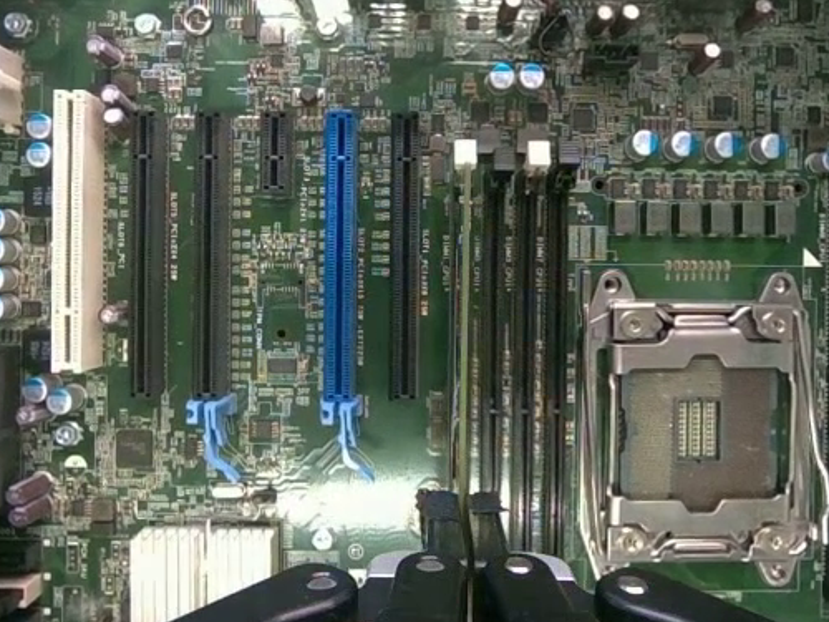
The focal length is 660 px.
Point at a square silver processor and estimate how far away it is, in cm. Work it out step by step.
Location: (700, 453)
Edges: (703, 560), (708, 303)
Apparent size = √((708 - 703)² + (560 - 303)²) = 257 px
Actual size ≈ 8.3 cm
Distance = focal length × actual size / apparent size = 660 × 8.3 / 257 = 21.3 cm
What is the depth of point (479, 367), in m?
0.211
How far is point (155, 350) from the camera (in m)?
0.207
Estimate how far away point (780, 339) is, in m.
0.209
